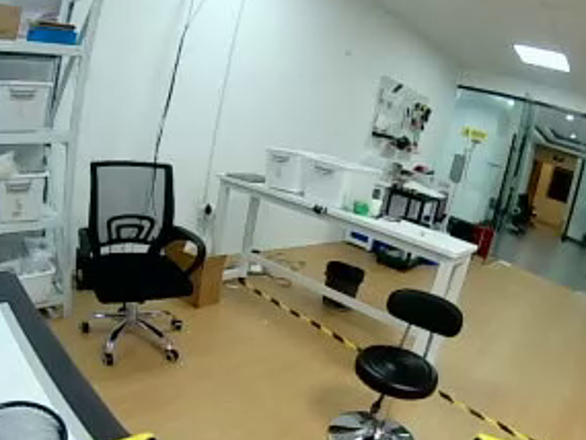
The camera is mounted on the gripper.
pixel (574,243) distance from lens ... 512.2 centimetres.
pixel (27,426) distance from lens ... 29.3 centimetres.
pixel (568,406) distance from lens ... 206.2 centimetres.
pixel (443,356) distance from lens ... 249.6 centimetres.
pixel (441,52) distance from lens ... 543.4 centimetres.
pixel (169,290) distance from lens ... 187.1 centimetres.
